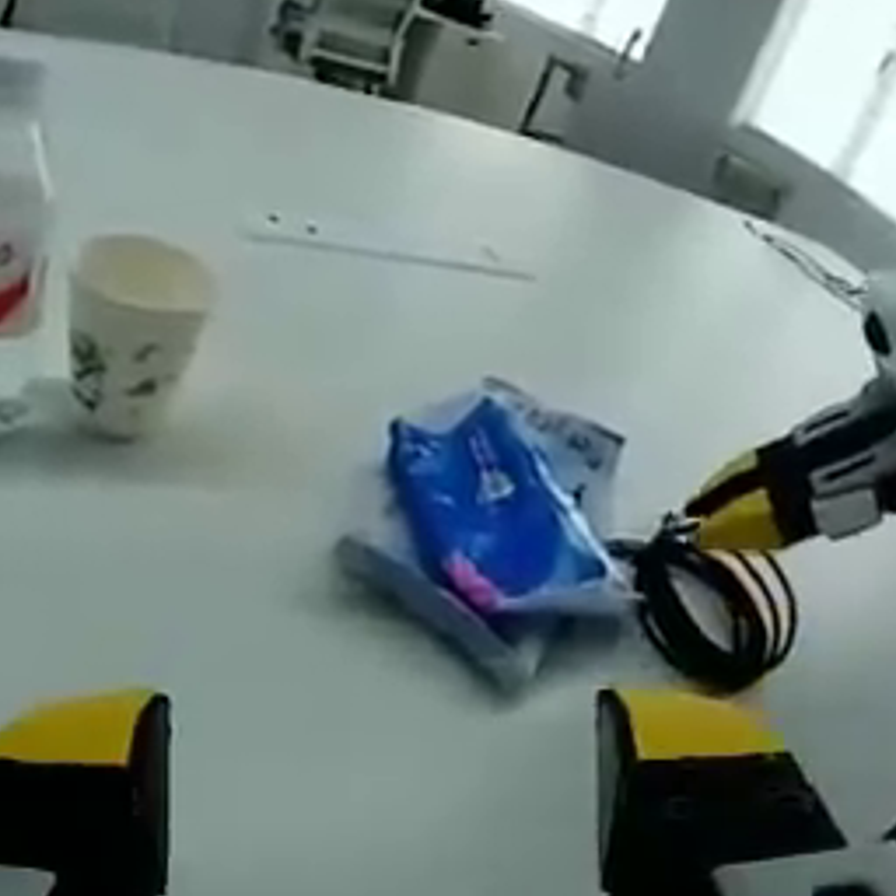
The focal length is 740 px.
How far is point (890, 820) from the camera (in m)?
0.280
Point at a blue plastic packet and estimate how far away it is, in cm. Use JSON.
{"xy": [498, 530], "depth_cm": 34.9}
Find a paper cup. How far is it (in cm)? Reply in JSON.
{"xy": [110, 348], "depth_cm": 31.2}
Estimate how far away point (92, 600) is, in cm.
26.6
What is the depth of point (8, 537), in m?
0.274
